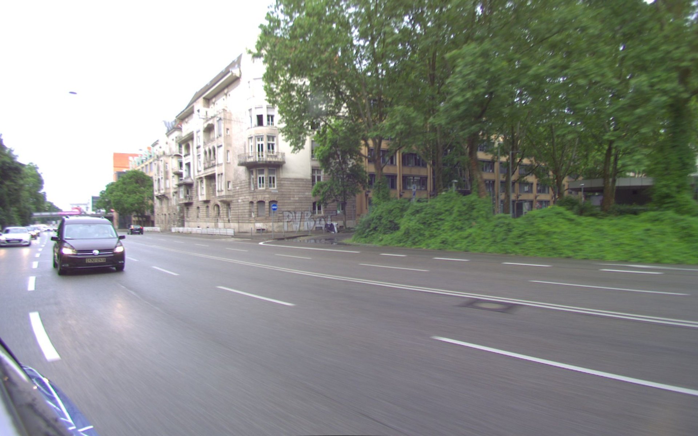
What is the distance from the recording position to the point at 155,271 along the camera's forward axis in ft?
39.1

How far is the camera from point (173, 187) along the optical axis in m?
66.8

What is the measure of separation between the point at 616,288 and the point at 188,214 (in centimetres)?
5980

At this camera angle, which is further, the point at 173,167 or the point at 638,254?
the point at 173,167

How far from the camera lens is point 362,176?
41.1m

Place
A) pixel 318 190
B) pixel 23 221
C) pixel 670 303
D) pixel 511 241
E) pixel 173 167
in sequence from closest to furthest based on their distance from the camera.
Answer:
pixel 670 303 < pixel 511 241 < pixel 318 190 < pixel 173 167 < pixel 23 221

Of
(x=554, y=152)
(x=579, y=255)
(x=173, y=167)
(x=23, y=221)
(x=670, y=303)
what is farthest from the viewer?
(x=23, y=221)

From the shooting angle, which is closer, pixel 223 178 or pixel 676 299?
pixel 676 299

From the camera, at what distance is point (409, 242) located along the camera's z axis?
889 inches

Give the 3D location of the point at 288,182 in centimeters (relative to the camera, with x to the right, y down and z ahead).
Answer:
(-627, -374, 4122)

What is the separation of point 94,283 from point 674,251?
19217mm

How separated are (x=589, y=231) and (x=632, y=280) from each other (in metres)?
7.50

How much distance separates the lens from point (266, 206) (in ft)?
131

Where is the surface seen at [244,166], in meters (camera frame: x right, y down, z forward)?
(-10.83, -5.38, 39.84)

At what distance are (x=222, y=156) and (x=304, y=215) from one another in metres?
12.6

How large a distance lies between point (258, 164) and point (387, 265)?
28.6 meters

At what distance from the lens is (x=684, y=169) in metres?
16.2

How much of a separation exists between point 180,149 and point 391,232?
174 ft

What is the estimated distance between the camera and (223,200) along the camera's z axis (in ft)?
147

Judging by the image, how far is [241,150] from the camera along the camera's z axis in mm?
42553

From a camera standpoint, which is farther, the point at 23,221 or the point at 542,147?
the point at 23,221

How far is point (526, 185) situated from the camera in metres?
58.5

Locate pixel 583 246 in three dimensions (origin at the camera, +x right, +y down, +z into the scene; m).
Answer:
(10.31, 1.22, 15.56)
